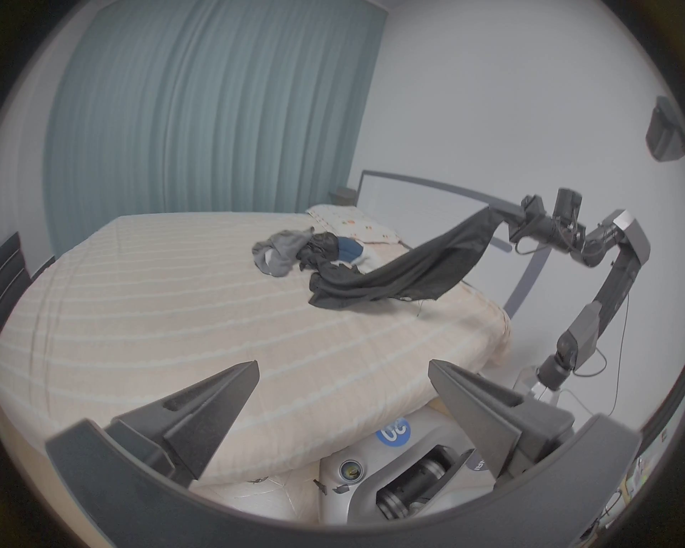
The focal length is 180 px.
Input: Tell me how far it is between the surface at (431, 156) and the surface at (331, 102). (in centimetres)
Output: 114.2 cm.
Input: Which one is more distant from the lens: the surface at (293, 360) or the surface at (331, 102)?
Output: The surface at (331, 102).
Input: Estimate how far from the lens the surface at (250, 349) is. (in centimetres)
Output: 34.0 cm.
